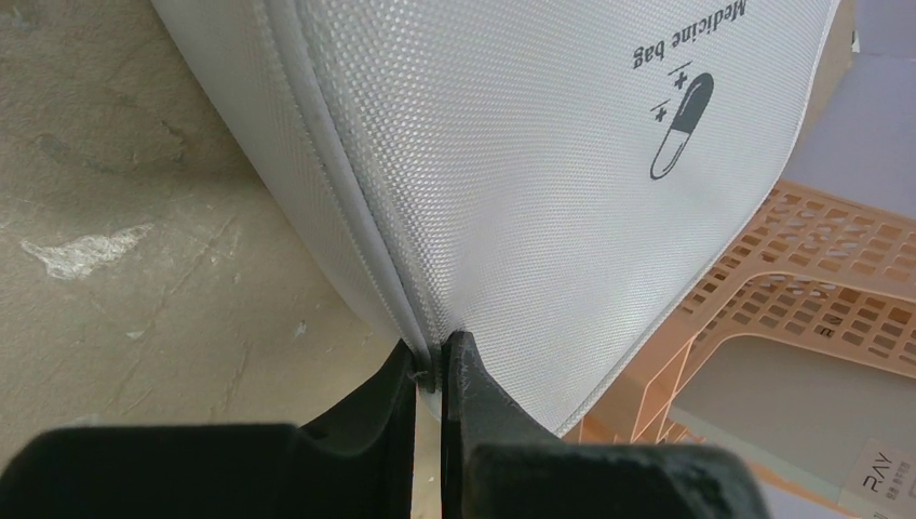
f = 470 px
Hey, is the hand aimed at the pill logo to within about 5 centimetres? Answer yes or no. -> no
